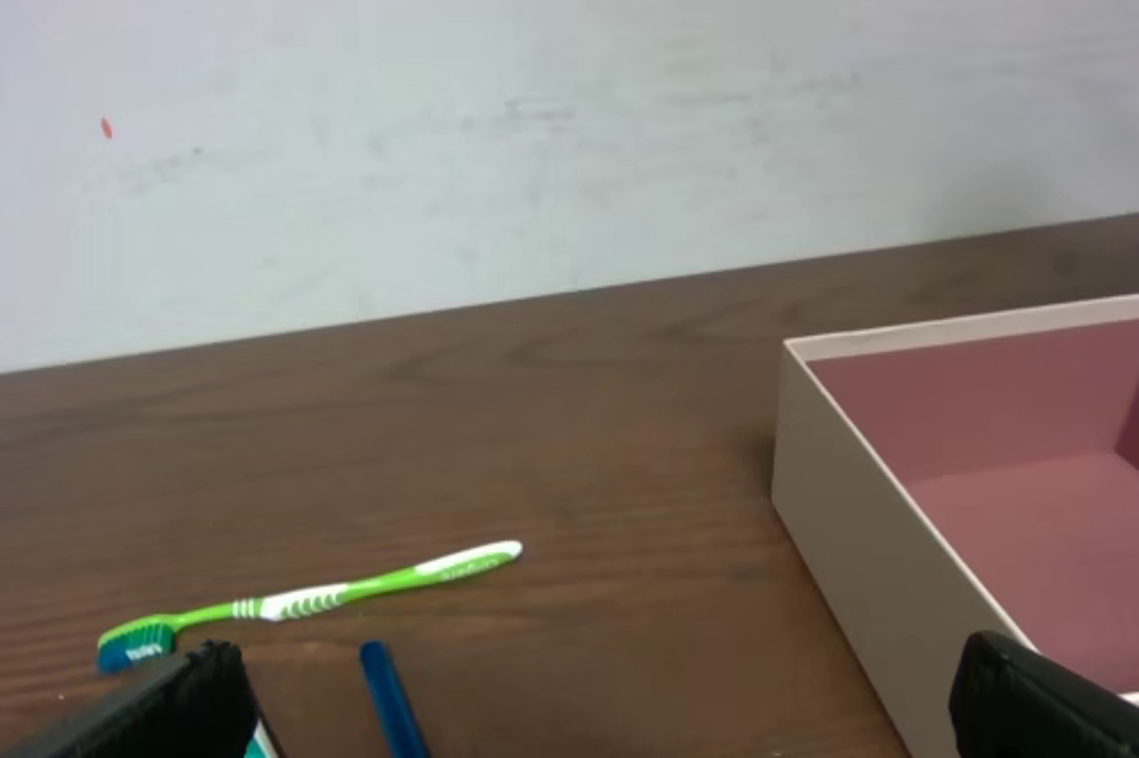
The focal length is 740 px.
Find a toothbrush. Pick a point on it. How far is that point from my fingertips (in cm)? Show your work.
Where the fingertips would meet: pixel (576, 675), depth ≈ 9.5 cm
Toothbrush: pixel (138, 640), depth ≈ 31.4 cm
Ahead = object depth − fingertip depth = 31.4 − 9.5 = 21.9 cm
Right of the fingertips ≈ -19.0 cm
Down from the fingertips ≈ 6.3 cm
Total distance = √(ahead² + right² + down²) = √(21.9² + (-19.0)² + 6.3²) = 29.7 cm
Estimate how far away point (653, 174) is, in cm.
58.4
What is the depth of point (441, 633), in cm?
31.8
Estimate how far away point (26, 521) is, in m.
0.407
